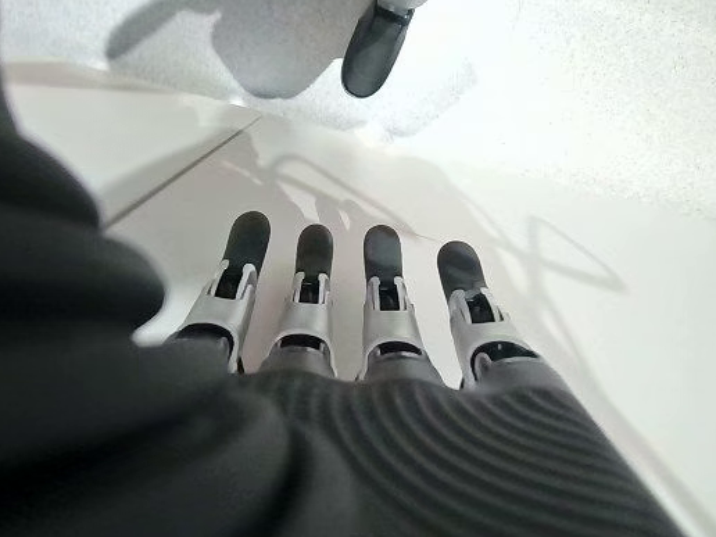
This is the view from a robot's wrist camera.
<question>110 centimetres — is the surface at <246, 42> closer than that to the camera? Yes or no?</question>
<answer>yes</answer>
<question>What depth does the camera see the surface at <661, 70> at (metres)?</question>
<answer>0.603 metres</answer>
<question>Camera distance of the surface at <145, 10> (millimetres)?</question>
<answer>488 millimetres</answer>
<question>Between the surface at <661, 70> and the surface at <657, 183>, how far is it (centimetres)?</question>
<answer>16.6 centimetres</answer>
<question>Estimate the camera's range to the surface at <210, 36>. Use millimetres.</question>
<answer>507 millimetres</answer>
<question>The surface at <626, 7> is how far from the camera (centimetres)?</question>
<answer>56.6 centimetres</answer>
